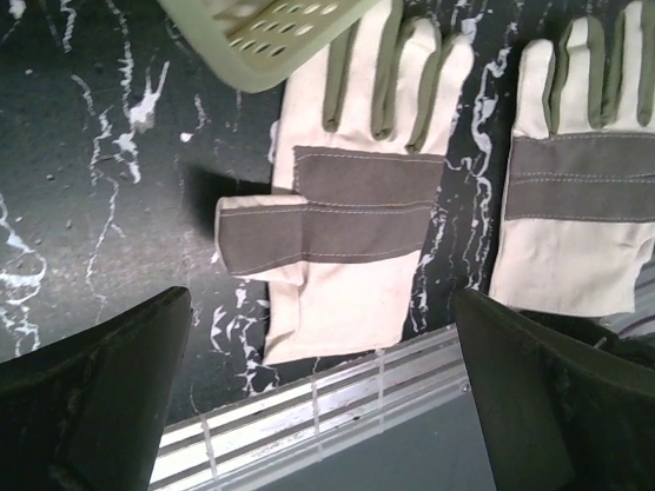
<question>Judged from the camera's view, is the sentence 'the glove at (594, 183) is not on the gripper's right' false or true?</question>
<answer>False.</answer>
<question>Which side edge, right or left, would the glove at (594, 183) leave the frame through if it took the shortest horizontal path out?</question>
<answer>Right.</answer>
